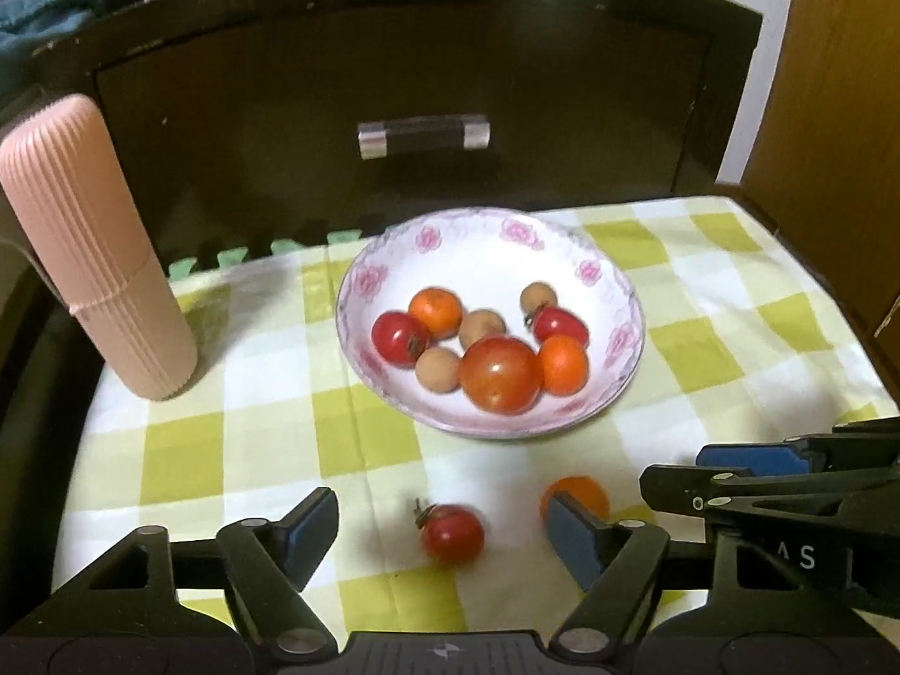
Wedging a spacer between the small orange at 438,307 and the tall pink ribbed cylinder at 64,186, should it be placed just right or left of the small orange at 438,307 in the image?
left
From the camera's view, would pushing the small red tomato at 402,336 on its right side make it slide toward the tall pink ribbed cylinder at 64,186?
yes
